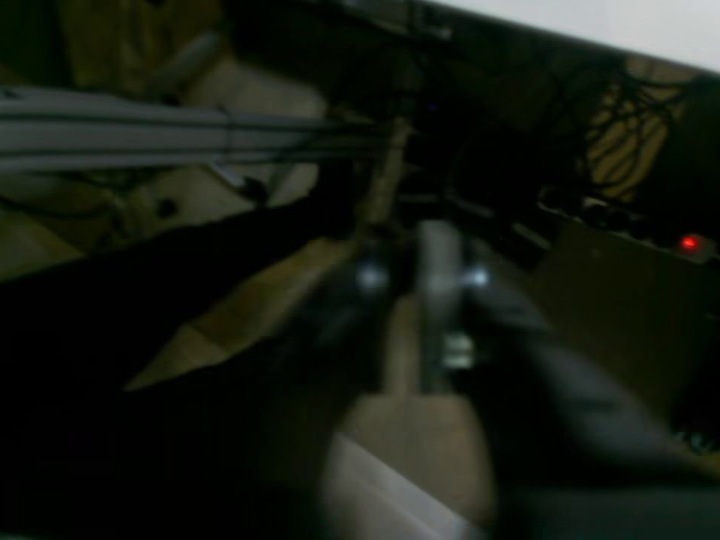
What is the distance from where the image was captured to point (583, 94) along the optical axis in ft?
2.533

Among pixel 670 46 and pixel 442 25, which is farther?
pixel 442 25

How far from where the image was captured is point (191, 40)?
1.327m

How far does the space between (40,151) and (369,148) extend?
0.644 m

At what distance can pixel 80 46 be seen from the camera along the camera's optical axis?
4.417ft

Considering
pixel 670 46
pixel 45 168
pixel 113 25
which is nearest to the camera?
pixel 670 46

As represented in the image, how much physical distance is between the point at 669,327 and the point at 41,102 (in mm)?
1013

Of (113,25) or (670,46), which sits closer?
(670,46)

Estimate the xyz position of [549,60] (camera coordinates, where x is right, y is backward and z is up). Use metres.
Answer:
(0.389, -0.796, 0.431)

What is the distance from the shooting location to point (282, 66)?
1.179m

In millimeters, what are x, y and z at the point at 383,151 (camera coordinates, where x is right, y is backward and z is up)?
(65, -1061, 308)

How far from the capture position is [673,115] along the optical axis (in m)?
0.693

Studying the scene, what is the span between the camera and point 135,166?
45.9cm

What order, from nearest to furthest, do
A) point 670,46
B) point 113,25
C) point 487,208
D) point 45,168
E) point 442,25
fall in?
1. point 670,46
2. point 45,168
3. point 442,25
4. point 487,208
5. point 113,25

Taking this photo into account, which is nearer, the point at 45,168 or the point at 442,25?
the point at 45,168

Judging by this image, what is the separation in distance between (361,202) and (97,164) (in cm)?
75.8

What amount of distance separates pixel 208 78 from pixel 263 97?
0.232 meters

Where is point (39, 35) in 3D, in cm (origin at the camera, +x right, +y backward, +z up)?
(-62.5, -87.9, 46.1)

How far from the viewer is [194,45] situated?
1.232 m

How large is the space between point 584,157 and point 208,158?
0.703 meters

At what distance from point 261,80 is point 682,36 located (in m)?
1.261

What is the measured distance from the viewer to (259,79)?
1232 mm

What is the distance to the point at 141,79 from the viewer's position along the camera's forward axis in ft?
4.245
